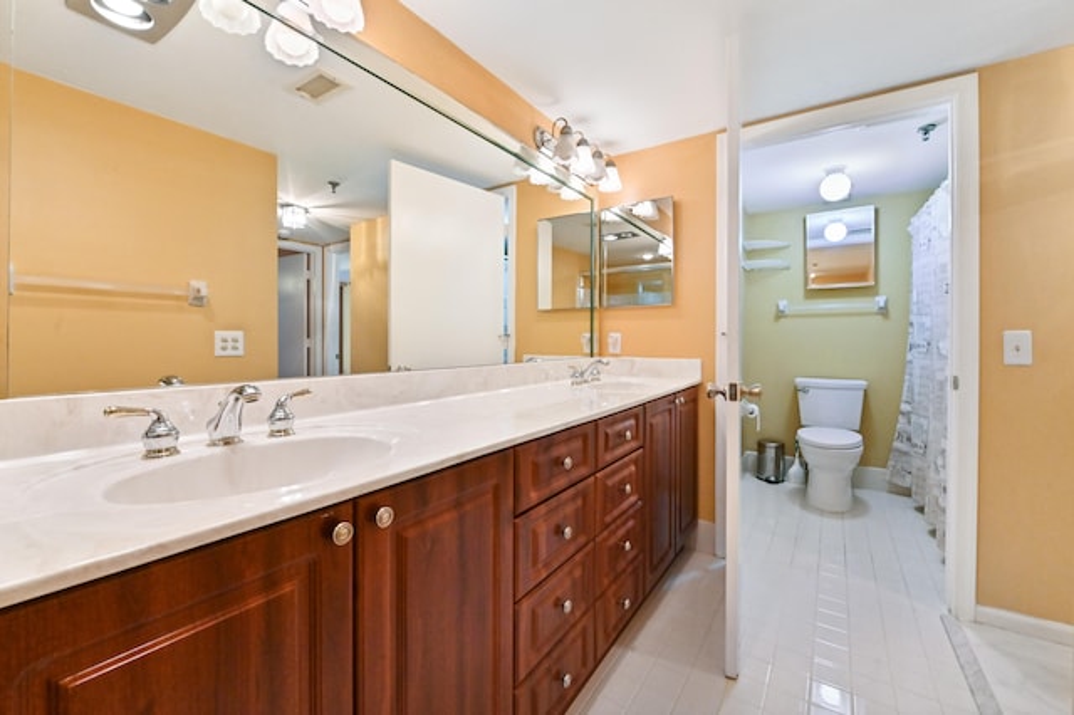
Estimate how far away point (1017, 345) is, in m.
1.573
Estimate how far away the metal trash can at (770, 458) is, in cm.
312.1
